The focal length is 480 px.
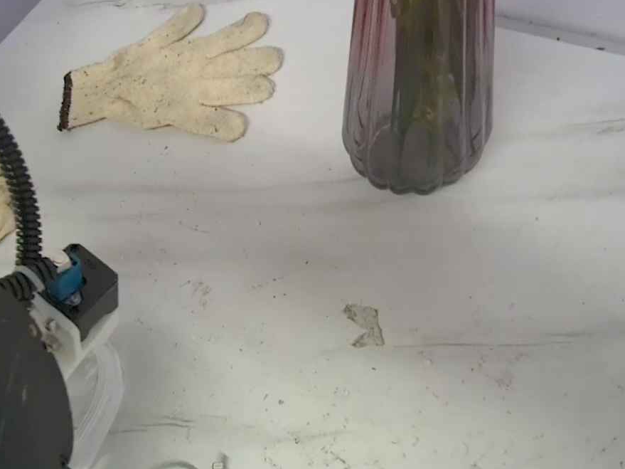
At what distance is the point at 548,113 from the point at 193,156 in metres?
0.284

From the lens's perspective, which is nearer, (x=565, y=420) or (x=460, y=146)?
(x=565, y=420)

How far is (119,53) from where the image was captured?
483 millimetres

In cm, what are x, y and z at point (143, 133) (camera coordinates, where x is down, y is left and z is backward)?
(-8.8, 16.0, -43.6)

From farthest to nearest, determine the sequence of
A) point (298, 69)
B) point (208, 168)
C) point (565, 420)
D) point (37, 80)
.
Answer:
point (37, 80) > point (298, 69) > point (208, 168) > point (565, 420)

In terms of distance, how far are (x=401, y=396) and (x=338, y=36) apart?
310 mm

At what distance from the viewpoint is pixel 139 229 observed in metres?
0.386

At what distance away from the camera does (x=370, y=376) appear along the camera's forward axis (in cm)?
31.0

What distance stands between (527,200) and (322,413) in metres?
0.199

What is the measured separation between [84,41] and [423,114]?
40.1 centimetres

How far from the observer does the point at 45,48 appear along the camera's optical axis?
1.705 ft

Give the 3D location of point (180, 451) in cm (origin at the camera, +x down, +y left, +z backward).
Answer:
(13.2, 8.7, -29.9)

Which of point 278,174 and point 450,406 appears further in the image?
point 278,174

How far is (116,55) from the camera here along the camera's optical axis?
0.480 meters

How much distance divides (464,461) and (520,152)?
0.210m

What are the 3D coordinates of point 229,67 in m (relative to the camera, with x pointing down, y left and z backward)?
(-0.147, 0.082, -0.454)

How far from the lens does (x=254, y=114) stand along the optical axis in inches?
16.87

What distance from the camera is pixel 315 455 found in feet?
0.954

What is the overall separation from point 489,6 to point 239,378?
9.96 inches

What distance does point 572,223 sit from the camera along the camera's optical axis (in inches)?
13.54

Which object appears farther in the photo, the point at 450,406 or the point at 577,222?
the point at 577,222

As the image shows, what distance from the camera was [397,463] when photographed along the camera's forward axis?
0.934ft

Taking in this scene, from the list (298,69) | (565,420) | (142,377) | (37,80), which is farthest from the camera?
(37,80)
